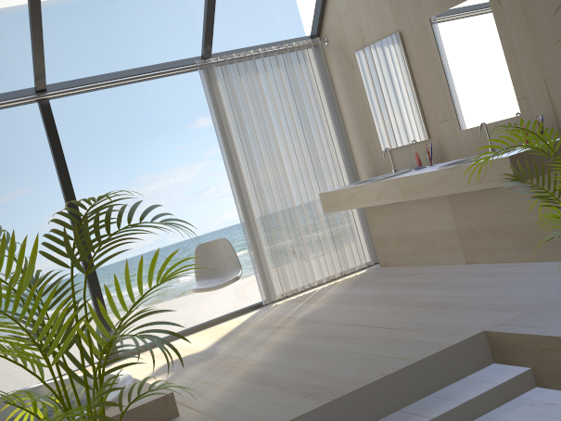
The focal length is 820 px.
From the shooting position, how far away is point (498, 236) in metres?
5.73

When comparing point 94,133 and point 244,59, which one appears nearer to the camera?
point 244,59

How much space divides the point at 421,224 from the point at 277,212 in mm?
1210

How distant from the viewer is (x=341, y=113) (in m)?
7.35

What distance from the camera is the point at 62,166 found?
630 cm

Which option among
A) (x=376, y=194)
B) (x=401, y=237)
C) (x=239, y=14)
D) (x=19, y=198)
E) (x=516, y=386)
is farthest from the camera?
(x=239, y=14)

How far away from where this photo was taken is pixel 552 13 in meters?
4.91

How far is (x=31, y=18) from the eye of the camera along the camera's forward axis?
5819mm

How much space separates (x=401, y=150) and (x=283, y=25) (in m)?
11.2

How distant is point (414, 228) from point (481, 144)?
3.52 feet

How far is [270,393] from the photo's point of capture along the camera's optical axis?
420 centimetres

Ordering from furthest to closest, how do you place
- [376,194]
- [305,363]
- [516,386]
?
[376,194] → [305,363] → [516,386]

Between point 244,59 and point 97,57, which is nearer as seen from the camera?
point 244,59

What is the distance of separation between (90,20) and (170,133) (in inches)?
109

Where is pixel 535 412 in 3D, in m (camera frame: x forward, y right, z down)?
(3.64, 1.12, 0.89)

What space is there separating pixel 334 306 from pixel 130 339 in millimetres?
11303

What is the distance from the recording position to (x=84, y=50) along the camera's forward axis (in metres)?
16.6

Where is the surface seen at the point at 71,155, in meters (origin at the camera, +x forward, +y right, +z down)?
(16.43, -4.10, -1.10)

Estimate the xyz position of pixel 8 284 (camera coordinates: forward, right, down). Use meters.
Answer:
(2.28, -0.73, 0.20)

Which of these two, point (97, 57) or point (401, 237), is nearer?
point (401, 237)

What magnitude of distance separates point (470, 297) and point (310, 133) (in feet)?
8.42

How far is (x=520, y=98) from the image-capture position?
17.6 ft

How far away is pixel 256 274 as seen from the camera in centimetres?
682
